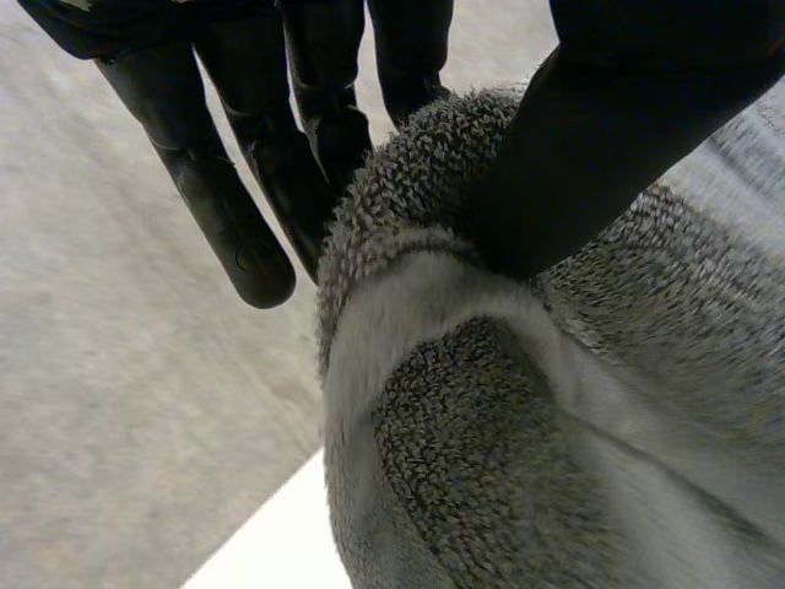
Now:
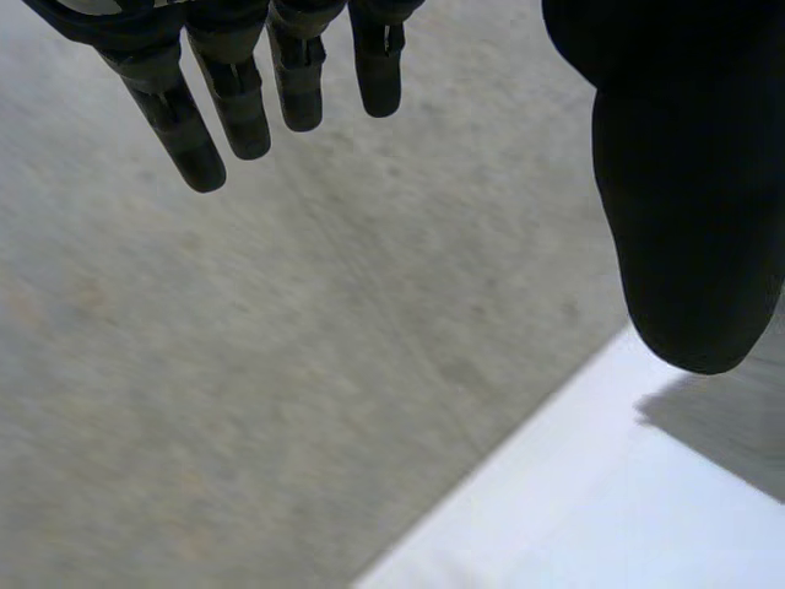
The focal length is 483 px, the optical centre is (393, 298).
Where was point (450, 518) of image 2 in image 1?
[279, 506]
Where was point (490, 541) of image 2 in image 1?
[303, 523]
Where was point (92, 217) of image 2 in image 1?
out of view
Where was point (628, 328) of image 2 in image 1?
hidden
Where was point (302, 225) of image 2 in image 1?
[147, 278]
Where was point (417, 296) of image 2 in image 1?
[252, 331]
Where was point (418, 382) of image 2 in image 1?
[254, 401]
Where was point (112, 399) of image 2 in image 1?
out of view
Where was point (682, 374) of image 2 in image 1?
hidden
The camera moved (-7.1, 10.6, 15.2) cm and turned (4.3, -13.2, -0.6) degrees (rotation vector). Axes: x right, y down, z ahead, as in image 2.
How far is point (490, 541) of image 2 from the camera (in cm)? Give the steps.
Match in image 1: (303, 523)
Lens distortion: small
Without the rotation = (303, 523) rotated by (-4.3, 13.2, 0.6) degrees = (411, 564)
Disparity in x = 411 − 490 = -79 px
Pixels from centre = 411 − 393 = 18 px
Depth = (focal length × move right − pixels from centre × move ahead) ÷ disparity = (483 × (-7.1) − 18 × 15.2) ÷ (-79) = (-3429.3 − 273.6) ÷ (-79) = -3702.9 ÷ (-79) = 46.9 cm
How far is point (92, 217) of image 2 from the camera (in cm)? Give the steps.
Match in image 1: out of view, so can't triangulate
Depth ≈ 49.2 cm
